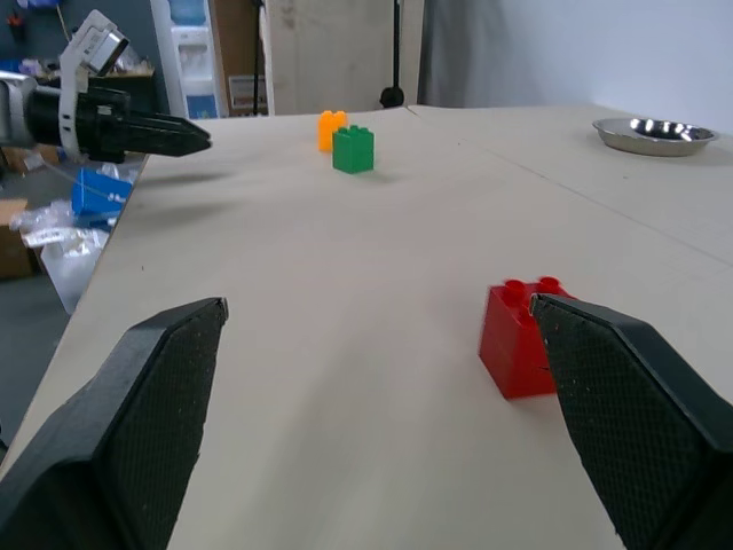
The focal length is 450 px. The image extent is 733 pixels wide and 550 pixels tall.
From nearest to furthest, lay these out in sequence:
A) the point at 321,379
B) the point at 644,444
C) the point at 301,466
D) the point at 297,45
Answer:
1. the point at 644,444
2. the point at 301,466
3. the point at 321,379
4. the point at 297,45

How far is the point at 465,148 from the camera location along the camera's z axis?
0.573 m

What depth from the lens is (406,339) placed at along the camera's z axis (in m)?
0.229

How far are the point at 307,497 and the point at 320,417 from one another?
37 mm

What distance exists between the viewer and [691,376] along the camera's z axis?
2.54 inches

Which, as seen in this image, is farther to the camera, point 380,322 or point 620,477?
point 380,322

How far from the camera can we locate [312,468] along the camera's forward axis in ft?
0.537

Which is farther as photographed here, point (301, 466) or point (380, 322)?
point (380, 322)

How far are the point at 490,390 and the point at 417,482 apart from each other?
0.194 ft

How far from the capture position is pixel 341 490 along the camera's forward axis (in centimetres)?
15.5

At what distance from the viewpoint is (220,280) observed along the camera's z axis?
28.7cm

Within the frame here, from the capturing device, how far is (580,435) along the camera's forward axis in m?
0.082

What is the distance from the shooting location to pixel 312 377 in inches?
8.13

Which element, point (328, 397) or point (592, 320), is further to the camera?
point (328, 397)

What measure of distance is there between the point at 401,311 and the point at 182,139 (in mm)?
286

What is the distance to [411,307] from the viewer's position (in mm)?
253

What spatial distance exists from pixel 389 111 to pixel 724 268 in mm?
587

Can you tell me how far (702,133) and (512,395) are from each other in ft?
1.945

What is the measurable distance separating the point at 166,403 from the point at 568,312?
75 millimetres

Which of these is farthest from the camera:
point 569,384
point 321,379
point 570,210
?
point 570,210

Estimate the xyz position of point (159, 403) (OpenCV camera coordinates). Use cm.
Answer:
(-3.0, 2.0, 6.8)

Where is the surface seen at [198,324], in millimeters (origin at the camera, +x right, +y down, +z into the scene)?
(-31, 10, 87)

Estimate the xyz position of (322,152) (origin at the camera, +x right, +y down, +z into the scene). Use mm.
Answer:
(-44, -146, 543)
